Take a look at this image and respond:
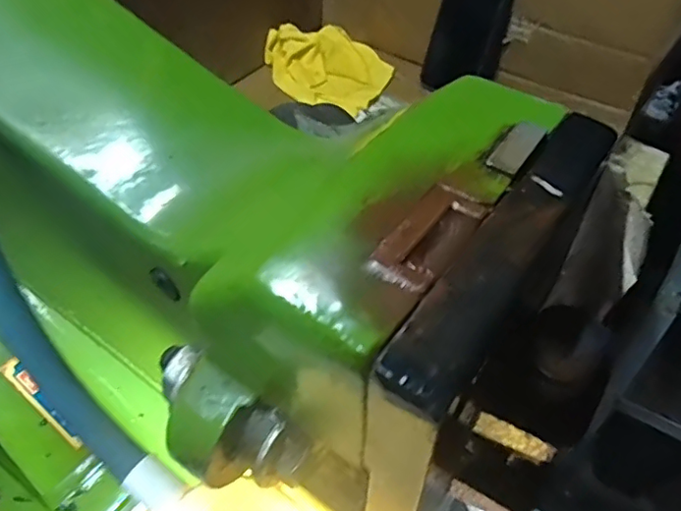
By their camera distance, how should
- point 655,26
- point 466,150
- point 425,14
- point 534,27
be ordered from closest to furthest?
1. point 466,150
2. point 655,26
3. point 534,27
4. point 425,14

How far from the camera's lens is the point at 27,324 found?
0.12 meters

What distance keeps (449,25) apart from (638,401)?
59.6 cm

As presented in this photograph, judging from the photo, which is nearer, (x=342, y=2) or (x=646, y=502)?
(x=342, y=2)

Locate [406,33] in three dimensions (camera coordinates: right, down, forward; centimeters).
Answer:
(9.3, -31.2, 80.1)

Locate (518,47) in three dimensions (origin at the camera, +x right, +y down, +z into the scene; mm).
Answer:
(220, -257, 704)

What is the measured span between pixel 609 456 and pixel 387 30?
78.3 centimetres

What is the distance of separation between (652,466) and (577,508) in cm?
15.3

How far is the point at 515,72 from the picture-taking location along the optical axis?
28.34 inches

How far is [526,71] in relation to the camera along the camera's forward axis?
713 millimetres

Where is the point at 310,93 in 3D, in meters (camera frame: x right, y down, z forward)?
(-0.040, -0.211, 0.741)

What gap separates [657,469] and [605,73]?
0.66 metres

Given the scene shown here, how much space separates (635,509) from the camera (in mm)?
966

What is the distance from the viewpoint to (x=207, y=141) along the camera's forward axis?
0.14 meters

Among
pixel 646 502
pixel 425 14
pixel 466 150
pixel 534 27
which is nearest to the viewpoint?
pixel 466 150

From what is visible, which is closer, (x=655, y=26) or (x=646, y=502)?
(x=655, y=26)

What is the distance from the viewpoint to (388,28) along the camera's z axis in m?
0.81

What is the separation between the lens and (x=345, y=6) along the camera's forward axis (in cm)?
82.9

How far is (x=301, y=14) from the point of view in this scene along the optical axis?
2.612 feet

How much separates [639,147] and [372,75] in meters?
0.34

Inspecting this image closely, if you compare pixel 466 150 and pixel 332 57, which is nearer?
pixel 466 150

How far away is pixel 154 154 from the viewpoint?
140mm
